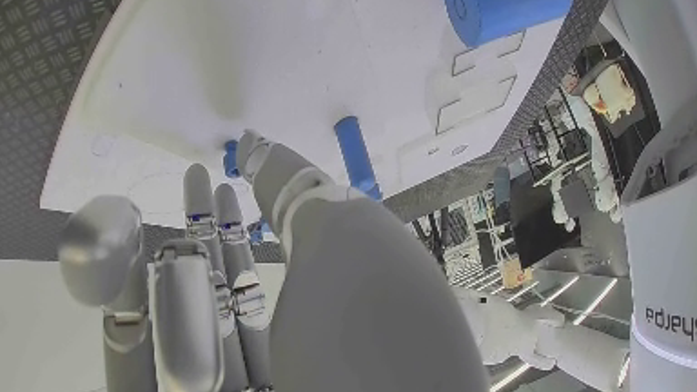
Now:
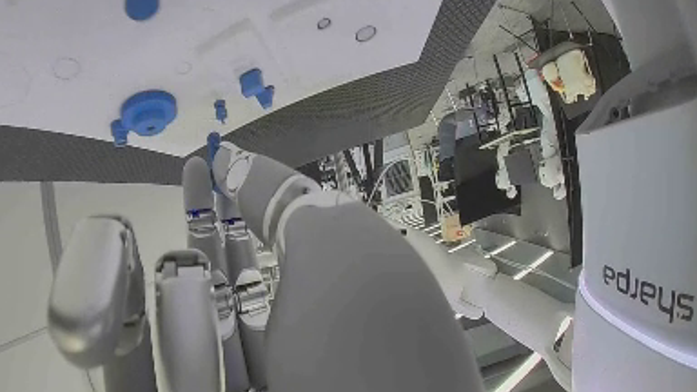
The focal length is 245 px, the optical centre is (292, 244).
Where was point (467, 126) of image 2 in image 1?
[519, 165]
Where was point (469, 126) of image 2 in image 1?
[520, 164]
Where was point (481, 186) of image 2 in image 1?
[539, 223]
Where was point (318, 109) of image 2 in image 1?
[406, 193]
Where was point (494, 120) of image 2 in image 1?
[544, 153]
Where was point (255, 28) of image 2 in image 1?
[383, 143]
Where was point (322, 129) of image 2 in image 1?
[403, 207]
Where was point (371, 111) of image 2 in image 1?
[448, 185]
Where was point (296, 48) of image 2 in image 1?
[409, 154]
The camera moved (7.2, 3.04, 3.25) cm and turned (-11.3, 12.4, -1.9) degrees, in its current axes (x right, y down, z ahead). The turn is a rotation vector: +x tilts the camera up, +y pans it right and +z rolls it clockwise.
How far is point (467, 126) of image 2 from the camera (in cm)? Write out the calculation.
In image 1: (519, 165)
Lens distortion: too large to triangulate
Depth ≈ 189.8 cm
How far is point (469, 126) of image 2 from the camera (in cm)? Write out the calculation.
In image 1: (520, 164)
Lens distortion: too large to triangulate
Depth ≈ 189.5 cm
